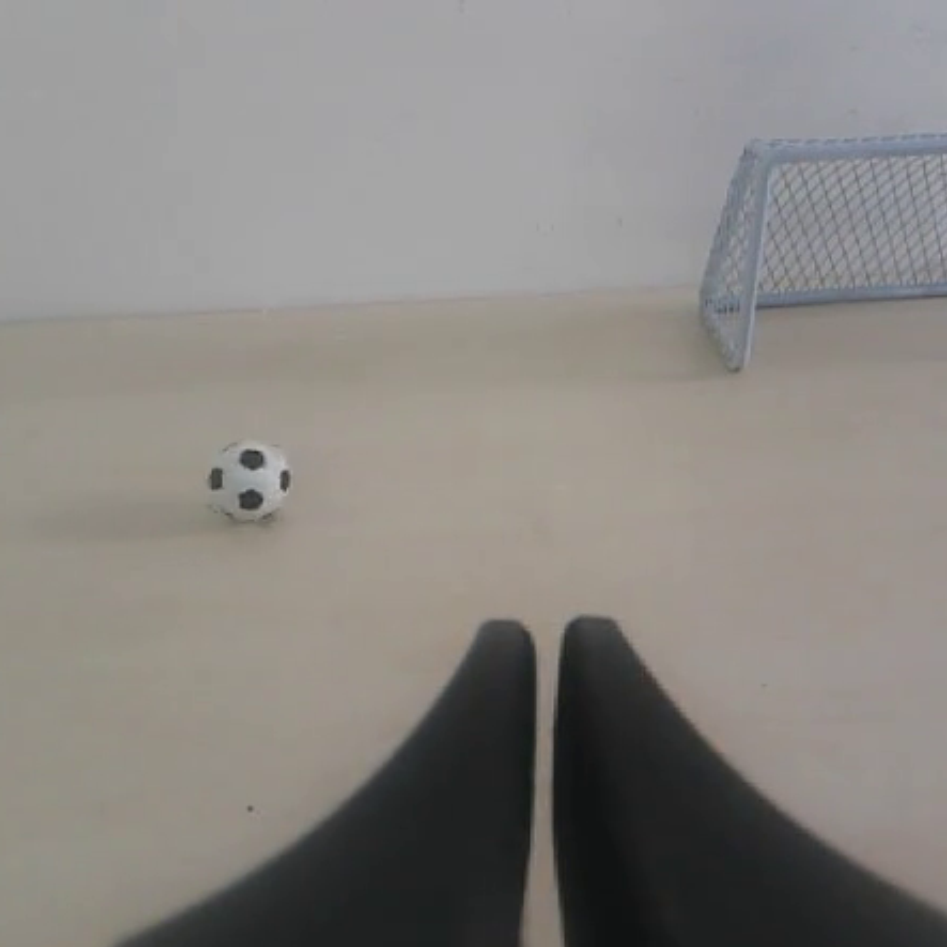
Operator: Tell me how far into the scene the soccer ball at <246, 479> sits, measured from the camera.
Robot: 18.5 in, roughly.
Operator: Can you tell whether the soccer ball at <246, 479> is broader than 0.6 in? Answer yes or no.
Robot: Yes
